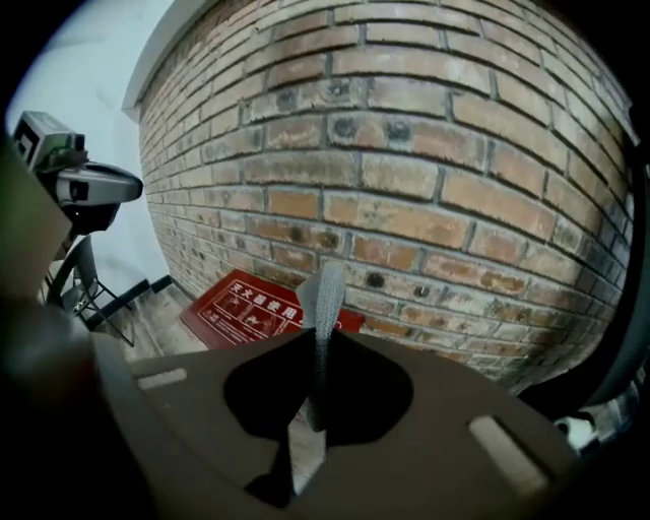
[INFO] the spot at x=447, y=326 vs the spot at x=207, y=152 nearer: the spot at x=447, y=326
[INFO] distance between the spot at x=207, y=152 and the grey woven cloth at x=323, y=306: 47.5 cm
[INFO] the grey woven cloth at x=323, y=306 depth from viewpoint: 9.9 cm
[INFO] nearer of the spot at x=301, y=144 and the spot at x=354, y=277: the spot at x=301, y=144
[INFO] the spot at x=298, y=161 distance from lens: 23.4 cm
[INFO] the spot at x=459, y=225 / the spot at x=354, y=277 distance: 19.8 cm
